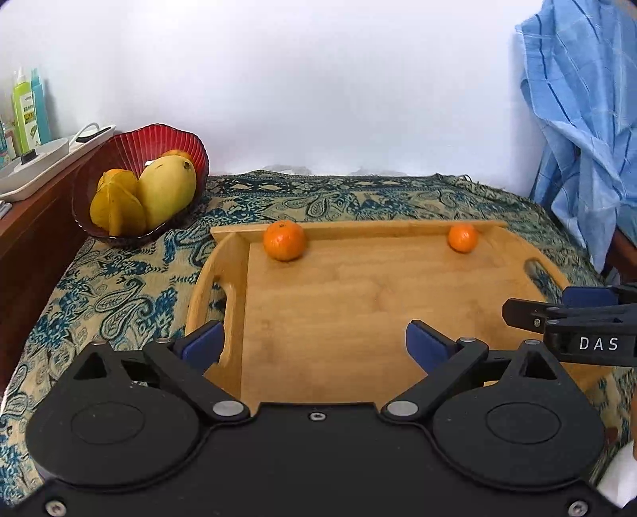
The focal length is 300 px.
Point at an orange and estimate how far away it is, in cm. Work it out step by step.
Position in the image: (284, 238)
Edge pixels: (262, 241), (306, 241)
Apparent size = 306 − 262 = 44 px
Actual size ≈ 4.3 cm
Depth = focal length × actual size / apparent size = 300 × 4.3 / 44 = 29.3 cm
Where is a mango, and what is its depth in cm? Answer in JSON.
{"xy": [167, 183], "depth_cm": 32.0}
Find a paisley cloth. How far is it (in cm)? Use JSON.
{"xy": [124, 297], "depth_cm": 25.8}
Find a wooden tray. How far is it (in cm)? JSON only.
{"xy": [315, 327], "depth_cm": 23.6}
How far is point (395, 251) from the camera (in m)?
0.32
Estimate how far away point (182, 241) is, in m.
0.31
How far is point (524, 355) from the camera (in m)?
0.07
